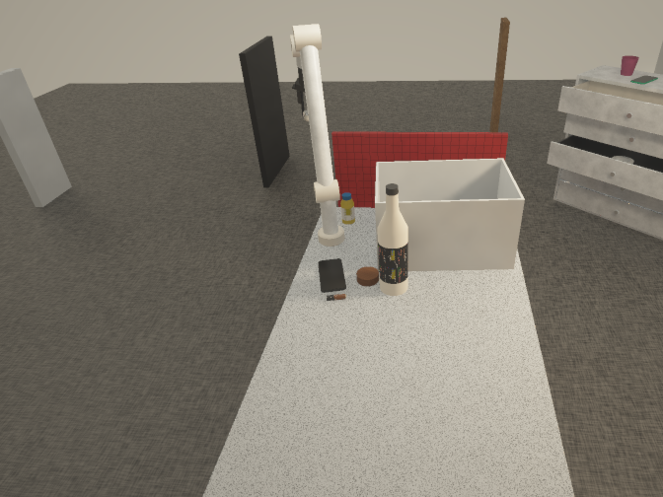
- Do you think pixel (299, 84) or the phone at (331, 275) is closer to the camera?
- The phone at (331, 275).
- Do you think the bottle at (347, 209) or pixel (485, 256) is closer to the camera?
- Pixel (485, 256).
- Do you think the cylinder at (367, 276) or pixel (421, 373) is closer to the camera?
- Pixel (421, 373).
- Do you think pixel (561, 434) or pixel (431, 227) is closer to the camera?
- Pixel (431, 227).
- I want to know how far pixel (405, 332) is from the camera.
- 1.13 meters.
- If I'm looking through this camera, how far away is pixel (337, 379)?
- 1.03 meters.
